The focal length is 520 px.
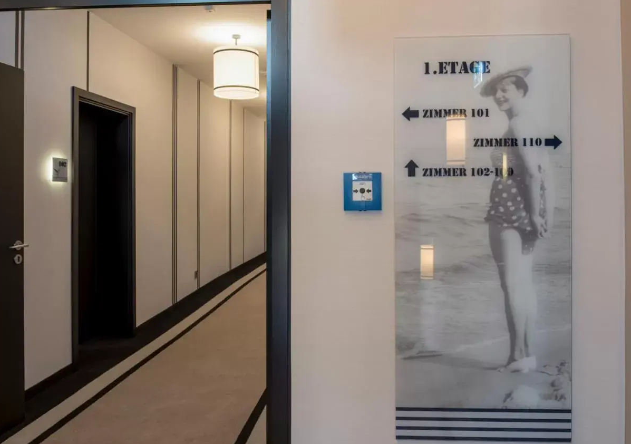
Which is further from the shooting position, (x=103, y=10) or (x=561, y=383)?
(x=103, y=10)

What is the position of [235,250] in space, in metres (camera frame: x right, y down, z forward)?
(-1.26, 0.44, 8.14)

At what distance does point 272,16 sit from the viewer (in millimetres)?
1866

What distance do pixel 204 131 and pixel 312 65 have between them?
494cm

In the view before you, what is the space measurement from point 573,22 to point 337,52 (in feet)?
2.76

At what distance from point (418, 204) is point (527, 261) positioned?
44 centimetres

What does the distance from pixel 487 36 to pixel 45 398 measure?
3.13 metres

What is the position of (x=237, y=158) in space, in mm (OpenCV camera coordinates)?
(-1238, -1001, 8214)

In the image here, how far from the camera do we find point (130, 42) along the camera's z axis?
14.9ft

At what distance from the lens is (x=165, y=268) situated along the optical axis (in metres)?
5.39

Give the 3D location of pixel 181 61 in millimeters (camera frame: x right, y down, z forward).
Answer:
(-1418, -1695, 5481)

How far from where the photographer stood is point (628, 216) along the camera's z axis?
70.6 inches

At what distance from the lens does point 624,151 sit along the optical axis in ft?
5.92

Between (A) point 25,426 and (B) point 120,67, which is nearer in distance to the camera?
(A) point 25,426

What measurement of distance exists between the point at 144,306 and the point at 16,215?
7.27 feet

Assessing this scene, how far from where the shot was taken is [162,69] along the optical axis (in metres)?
5.27

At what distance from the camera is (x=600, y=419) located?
184 cm

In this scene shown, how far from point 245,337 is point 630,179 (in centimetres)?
340

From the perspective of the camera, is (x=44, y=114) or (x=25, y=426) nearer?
(x=25, y=426)

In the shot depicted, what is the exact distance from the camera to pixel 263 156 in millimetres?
10233

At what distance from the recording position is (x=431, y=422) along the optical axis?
1873mm

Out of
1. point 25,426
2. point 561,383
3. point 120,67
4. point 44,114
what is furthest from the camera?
point 120,67

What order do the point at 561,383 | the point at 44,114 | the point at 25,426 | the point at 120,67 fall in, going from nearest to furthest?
the point at 561,383 → the point at 25,426 → the point at 44,114 → the point at 120,67
